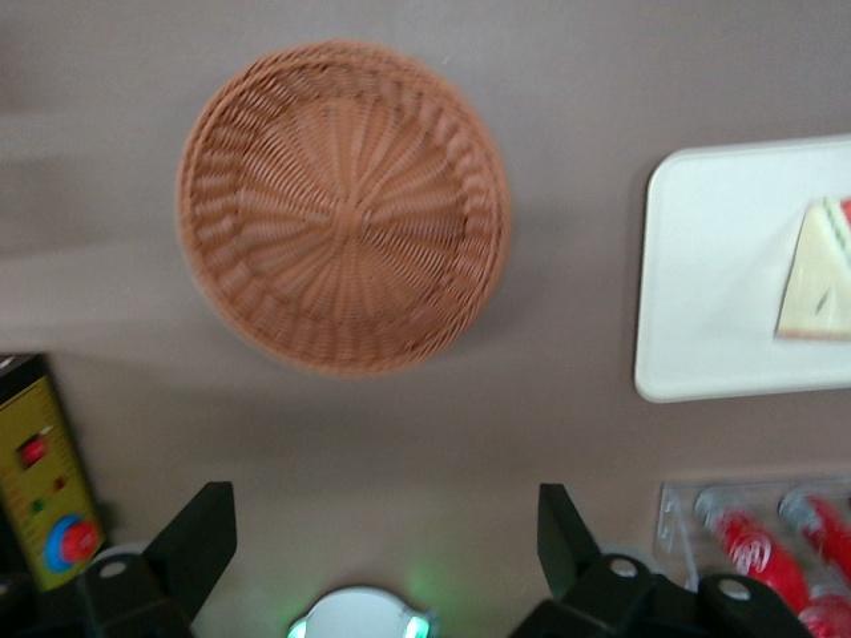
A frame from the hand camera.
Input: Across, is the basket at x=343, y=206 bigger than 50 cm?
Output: No
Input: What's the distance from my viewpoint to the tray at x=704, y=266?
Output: Roughly 53 cm
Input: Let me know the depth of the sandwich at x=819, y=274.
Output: Roughly 54 cm
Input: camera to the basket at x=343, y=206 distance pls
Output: Roughly 49 cm
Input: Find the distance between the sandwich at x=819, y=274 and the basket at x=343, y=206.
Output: Roughly 50 cm
